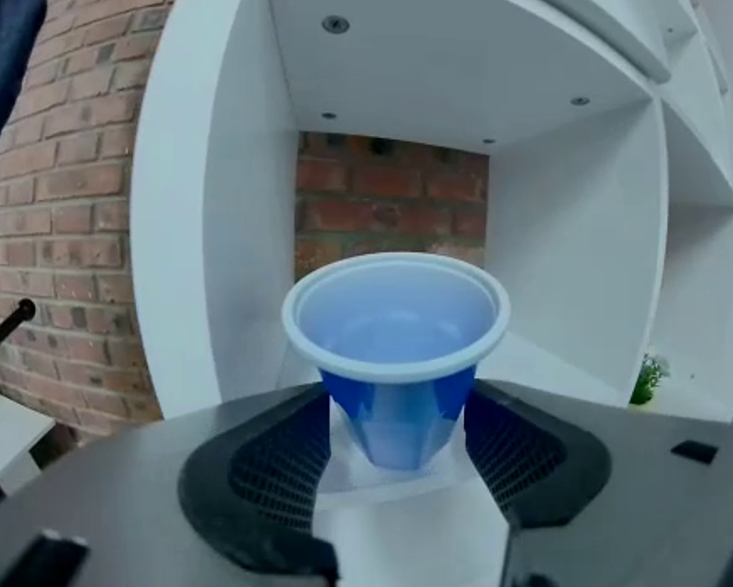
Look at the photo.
**Check whether the distance from the camera to the open cubby @ <419, 73> exceeds 0.24 metres.
A: Yes
B: No**
B

**Is the spot at pixel <387, 175> less than 0.2 metres from the camera?
A: No
B: Yes**
A

**For this image, determine the depth of the spot at pixel <385, 73>.
A: 0.139 metres
B: 0.632 metres
C: 0.297 metres
D: 1.347 metres**
A

